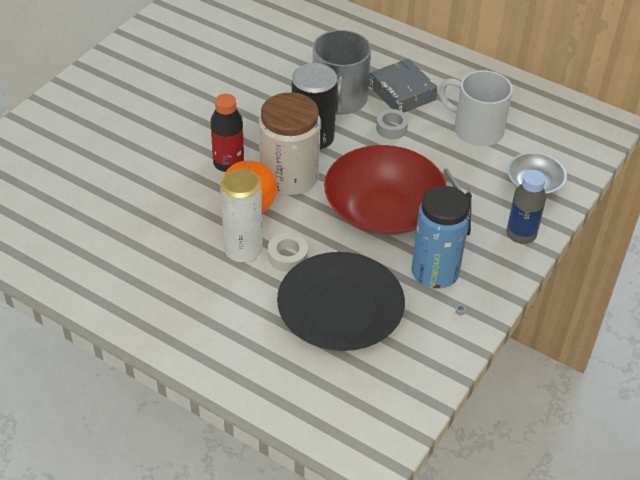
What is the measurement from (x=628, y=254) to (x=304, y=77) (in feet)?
4.408

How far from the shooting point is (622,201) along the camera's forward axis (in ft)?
6.708

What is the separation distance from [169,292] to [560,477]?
1.113 meters

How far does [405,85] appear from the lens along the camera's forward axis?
1731 mm

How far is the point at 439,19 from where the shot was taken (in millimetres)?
2014

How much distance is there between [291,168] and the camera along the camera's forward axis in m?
1.554

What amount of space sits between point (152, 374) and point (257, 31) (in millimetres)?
719

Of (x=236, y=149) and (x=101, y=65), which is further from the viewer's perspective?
(x=101, y=65)

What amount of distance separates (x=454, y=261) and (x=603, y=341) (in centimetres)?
114.8

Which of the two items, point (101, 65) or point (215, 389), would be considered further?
point (101, 65)

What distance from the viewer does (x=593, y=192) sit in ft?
5.315

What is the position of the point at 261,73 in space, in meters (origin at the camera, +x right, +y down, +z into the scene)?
(-0.095, -0.271, 1.788)

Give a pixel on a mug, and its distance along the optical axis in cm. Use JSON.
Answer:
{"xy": [476, 114], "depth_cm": 163.9}

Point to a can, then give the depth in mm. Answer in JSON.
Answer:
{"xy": [241, 215], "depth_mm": 1436}

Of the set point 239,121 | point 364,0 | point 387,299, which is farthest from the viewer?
point 364,0

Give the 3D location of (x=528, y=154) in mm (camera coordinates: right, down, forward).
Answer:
(312, -128, 1645)

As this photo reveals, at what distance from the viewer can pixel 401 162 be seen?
5.291 feet

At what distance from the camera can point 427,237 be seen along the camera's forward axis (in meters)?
1.416

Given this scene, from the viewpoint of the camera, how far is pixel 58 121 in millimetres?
1697
